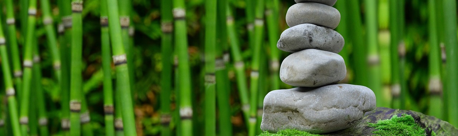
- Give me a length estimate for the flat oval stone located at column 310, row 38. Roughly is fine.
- 6 centimetres
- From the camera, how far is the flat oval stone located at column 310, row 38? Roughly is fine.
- 59 centimetres
